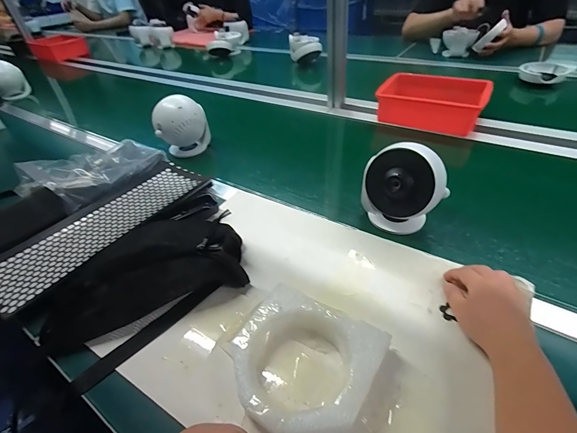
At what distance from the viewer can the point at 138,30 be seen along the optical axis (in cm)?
161.4

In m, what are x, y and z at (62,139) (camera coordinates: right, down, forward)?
(-0.740, -0.250, 1.002)

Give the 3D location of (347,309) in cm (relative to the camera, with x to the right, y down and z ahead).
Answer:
(7.6, 12.0, 39.5)

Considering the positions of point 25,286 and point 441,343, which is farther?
point 25,286

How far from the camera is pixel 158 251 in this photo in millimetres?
439

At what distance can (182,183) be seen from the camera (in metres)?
0.607

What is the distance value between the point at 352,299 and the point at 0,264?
541mm

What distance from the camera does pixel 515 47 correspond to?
1145 mm

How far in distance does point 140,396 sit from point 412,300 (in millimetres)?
349

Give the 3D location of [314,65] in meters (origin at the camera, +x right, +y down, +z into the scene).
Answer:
(0.101, -0.584, 1.182)

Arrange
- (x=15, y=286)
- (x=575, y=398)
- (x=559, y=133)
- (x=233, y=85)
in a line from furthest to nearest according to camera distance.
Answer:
(x=233, y=85), (x=559, y=133), (x=15, y=286), (x=575, y=398)

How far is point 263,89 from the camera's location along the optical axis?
110.4cm

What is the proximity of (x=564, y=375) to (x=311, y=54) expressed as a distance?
3.805 feet

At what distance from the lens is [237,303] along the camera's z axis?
0.423 metres

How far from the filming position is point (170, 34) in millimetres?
1558

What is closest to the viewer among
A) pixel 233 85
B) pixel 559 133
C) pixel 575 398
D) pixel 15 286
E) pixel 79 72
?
pixel 575 398

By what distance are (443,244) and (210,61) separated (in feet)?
6.466

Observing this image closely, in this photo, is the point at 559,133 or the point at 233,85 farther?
the point at 233,85

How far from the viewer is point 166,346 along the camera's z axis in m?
0.385

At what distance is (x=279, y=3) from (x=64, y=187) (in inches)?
90.35

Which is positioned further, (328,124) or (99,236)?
(328,124)

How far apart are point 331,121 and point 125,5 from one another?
2127 millimetres

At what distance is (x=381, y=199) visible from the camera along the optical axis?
1.592ft
